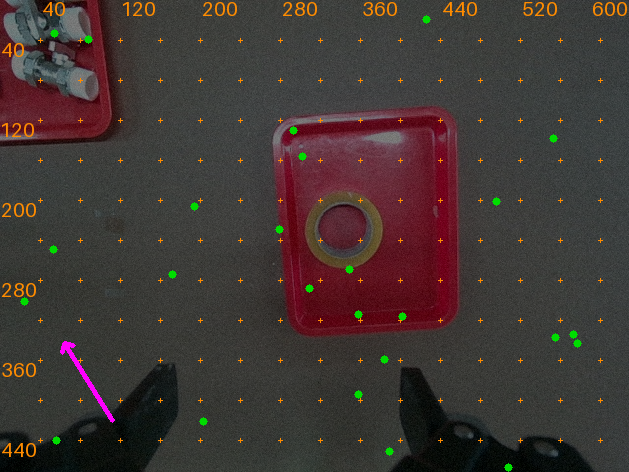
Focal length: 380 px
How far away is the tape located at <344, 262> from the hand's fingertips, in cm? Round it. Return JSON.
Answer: {"value_cm": 39}
